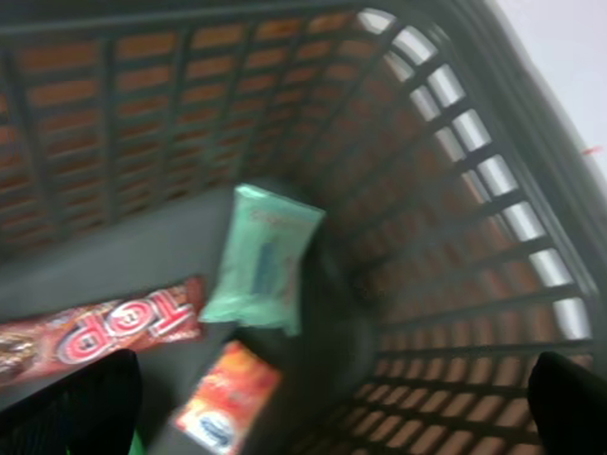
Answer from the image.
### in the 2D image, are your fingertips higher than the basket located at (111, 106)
No.

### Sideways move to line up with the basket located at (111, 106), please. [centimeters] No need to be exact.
Estimate: 11cm left.

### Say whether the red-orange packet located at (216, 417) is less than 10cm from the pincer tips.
no

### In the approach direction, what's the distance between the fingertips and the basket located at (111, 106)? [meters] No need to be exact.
0.14m from the fingertips.

